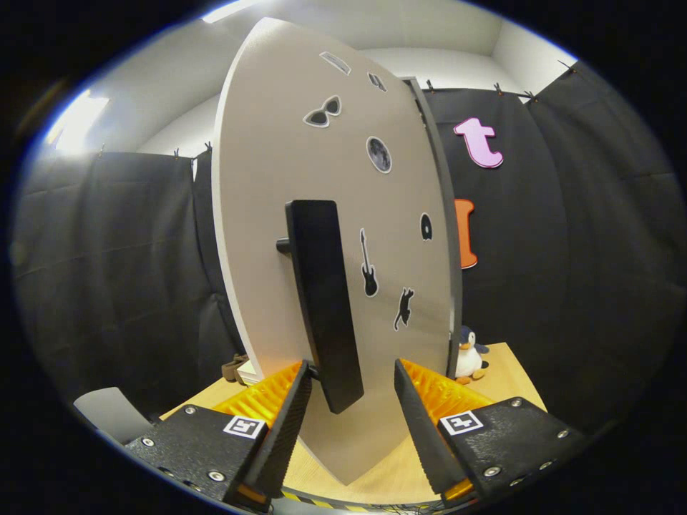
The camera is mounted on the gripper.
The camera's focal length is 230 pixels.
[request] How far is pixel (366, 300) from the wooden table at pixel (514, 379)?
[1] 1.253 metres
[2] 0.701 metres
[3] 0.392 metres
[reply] [2] 0.701 metres
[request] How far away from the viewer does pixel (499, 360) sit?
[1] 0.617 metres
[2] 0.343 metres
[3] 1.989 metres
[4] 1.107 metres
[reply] [1] 0.617 metres
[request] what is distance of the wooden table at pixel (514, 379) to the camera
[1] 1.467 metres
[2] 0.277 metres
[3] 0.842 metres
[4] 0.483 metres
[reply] [4] 0.483 metres
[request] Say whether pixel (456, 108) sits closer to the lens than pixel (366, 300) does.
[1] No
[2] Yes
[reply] [1] No
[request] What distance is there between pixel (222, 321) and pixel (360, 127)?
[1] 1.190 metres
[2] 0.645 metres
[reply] [1] 1.190 metres
